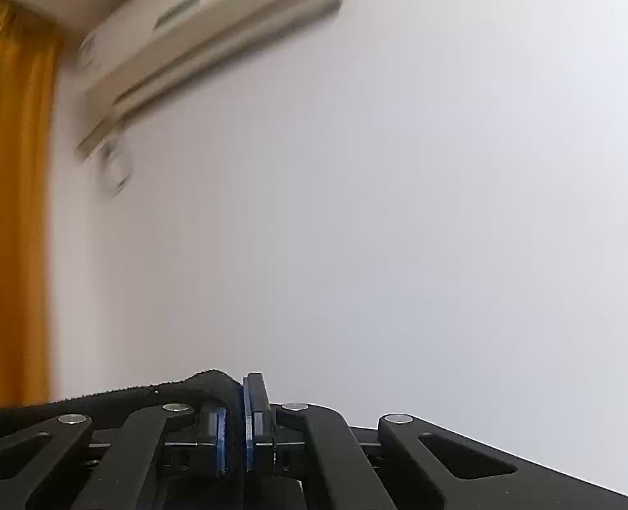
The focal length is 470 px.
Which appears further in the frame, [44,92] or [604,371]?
[44,92]

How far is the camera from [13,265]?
1059mm

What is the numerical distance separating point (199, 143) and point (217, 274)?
35.3cm

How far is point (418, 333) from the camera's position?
929mm

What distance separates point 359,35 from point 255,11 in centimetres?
27.6

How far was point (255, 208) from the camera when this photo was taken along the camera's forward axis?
1.121 meters

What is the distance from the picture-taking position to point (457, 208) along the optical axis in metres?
0.915

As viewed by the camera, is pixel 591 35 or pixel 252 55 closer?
pixel 591 35

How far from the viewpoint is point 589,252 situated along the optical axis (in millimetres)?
788

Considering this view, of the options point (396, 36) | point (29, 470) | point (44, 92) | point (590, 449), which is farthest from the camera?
point (44, 92)

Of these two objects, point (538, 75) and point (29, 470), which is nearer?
point (29, 470)

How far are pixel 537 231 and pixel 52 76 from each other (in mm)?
1407

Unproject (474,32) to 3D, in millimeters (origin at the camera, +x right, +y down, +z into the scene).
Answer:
(358, -472, 913)

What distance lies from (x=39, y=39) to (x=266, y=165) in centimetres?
87.6

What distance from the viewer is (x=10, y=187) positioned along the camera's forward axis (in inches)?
42.69

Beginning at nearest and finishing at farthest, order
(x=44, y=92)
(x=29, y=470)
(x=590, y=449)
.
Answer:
(x=29, y=470) → (x=590, y=449) → (x=44, y=92)

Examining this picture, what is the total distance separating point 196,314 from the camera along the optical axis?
1.172 m

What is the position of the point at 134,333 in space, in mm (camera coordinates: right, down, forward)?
(-491, 218, 1247)

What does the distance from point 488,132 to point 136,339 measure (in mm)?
1024

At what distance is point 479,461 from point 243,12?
3.971ft

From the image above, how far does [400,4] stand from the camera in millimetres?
991

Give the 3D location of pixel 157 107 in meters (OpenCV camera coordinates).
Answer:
(-0.443, -0.434, 1.296)

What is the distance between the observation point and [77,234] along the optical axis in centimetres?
129.7
